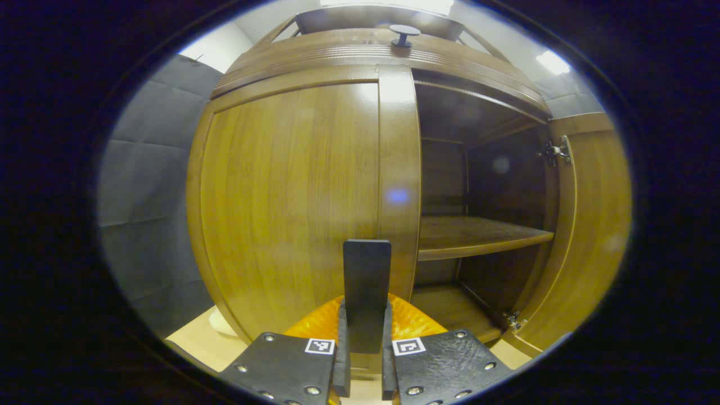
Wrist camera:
The actual distance between pixel (394, 198) and pixel (357, 114) is close to 9.0 centimeters.
The depth of pixel (511, 239) is 18.9 centimeters.
From the viewpoint of this photo, pixel (394, 198) is 14.3 centimeters away.
Seen from the camera, of pixel (427, 206) and pixel (233, 237) the further one is pixel (427, 206).
